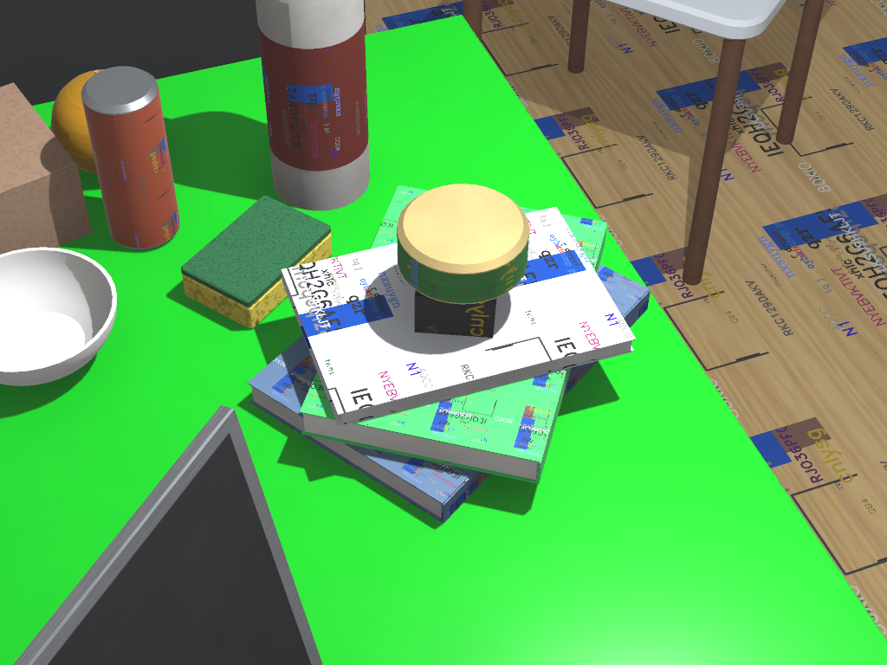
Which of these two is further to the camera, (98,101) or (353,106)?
(353,106)

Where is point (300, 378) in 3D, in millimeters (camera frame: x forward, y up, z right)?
(992, -31, -96)

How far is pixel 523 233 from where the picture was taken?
94.2 cm

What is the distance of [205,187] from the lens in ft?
3.799

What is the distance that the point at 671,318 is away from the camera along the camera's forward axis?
2137 millimetres

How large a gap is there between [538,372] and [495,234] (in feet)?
0.317

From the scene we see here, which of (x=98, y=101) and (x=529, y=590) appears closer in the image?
(x=529, y=590)

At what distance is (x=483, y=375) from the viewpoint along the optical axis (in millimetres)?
950

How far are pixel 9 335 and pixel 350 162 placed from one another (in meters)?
0.279

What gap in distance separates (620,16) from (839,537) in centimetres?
115.8

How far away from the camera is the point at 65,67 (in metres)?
1.587

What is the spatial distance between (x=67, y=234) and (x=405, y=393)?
32.6cm

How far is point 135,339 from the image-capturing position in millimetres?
1044

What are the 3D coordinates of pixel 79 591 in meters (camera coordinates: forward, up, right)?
(0.642, -0.112, -0.158)

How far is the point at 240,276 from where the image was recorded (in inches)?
41.26

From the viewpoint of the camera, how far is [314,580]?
0.905 metres

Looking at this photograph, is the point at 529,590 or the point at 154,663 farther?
the point at 529,590
